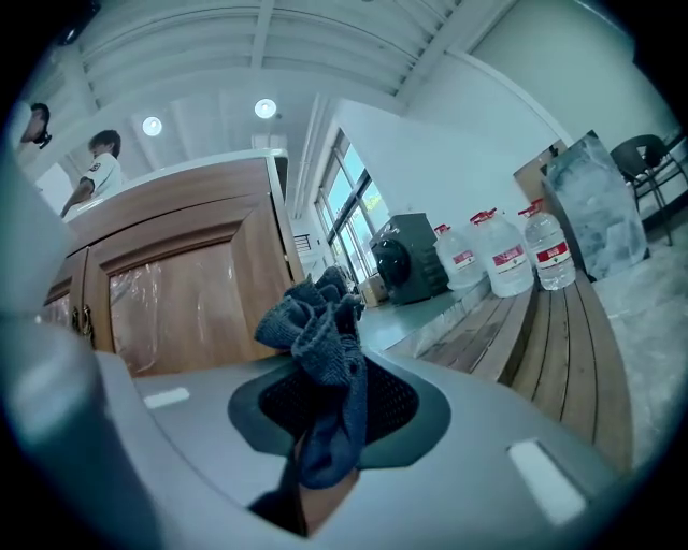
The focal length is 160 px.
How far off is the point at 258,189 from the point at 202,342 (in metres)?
0.178

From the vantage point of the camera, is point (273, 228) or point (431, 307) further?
point (431, 307)

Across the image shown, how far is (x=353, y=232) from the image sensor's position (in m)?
4.372

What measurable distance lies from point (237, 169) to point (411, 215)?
167.7 cm

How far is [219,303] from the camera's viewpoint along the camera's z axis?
128 mm

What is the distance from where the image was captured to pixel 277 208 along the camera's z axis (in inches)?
6.91

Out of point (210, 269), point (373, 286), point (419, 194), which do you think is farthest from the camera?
point (373, 286)

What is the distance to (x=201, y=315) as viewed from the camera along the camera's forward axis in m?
0.119

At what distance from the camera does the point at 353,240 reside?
440.9 cm

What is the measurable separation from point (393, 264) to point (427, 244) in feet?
1.287

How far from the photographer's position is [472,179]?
4.498 ft

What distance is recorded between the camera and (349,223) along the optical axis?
14.665 ft

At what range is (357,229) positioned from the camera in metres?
4.192

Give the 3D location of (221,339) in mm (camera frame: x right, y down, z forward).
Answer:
(-112, 64, 120)

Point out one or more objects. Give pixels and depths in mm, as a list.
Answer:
- dark blue cloth [321, 353]: 76 mm

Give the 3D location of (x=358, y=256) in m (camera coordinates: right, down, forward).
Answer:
(0.355, -0.363, 4.348)

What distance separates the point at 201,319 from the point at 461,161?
2324mm
